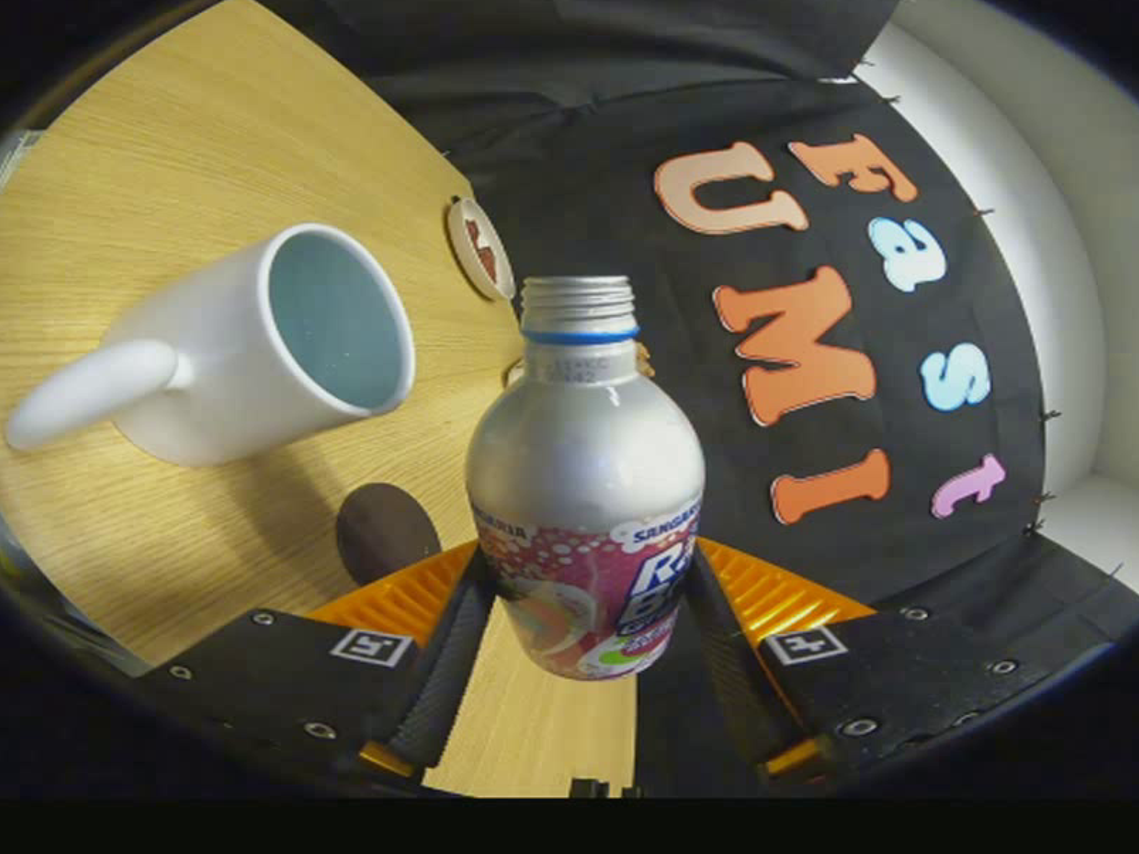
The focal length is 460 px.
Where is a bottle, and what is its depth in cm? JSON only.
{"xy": [586, 492], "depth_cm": 10.0}
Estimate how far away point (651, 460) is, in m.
0.105
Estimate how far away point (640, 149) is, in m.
0.791
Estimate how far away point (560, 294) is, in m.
0.105
